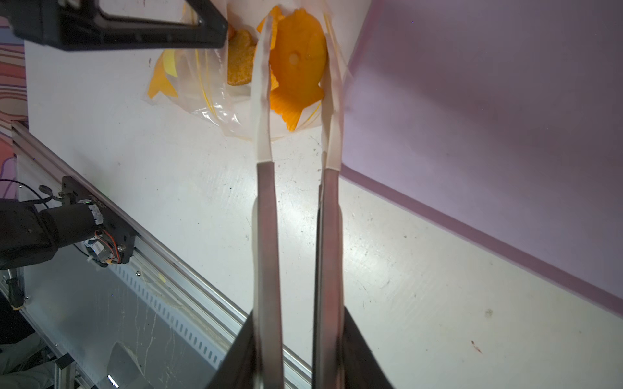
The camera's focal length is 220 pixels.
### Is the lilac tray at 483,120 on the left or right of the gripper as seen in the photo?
Right

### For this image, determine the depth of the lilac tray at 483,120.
17.3 centimetres

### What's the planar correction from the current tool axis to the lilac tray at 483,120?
Right: 14.3 centimetres / up: 5.9 centimetres

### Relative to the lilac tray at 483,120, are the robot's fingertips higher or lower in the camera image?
Lower

